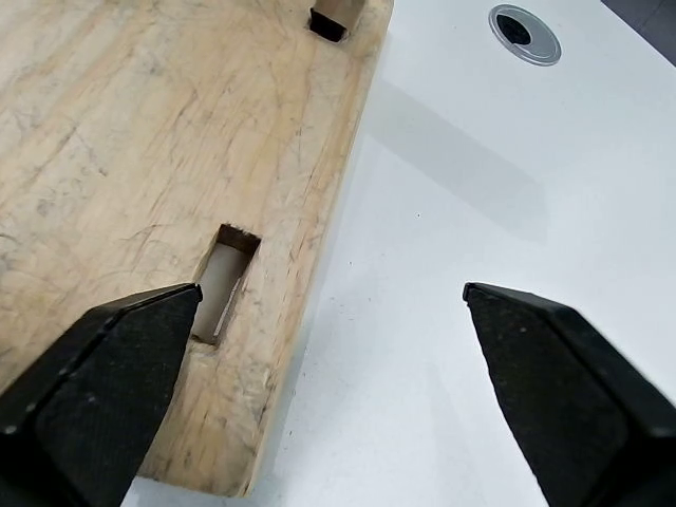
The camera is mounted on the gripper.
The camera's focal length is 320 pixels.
For my depth test, please say which of the surface at (91, 311) and the surface at (462, 124) is the farther object. -> the surface at (462, 124)
Guess how far the surface at (163, 185) is from the lens. Answer in cm. -> 11.5 centimetres
depth check: the surface at (399, 406) vs the surface at (361, 161), which is farther -> the surface at (361, 161)
How far off is the surface at (263, 166) from whoever took this picture, in cm? -> 12.6 centimetres
